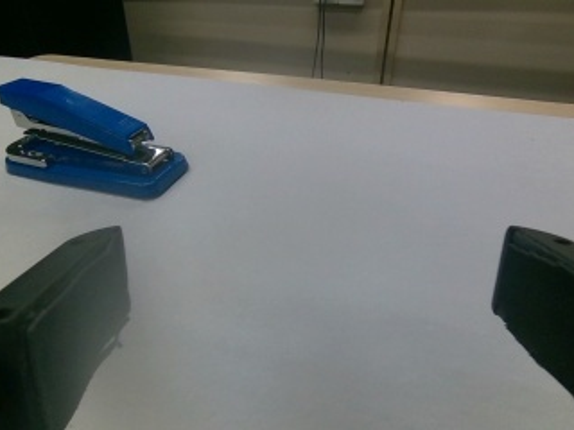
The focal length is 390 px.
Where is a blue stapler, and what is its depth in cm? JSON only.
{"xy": [85, 147], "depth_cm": 26.3}
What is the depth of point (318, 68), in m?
1.445
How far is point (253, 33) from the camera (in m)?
1.433
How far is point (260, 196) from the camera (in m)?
0.251
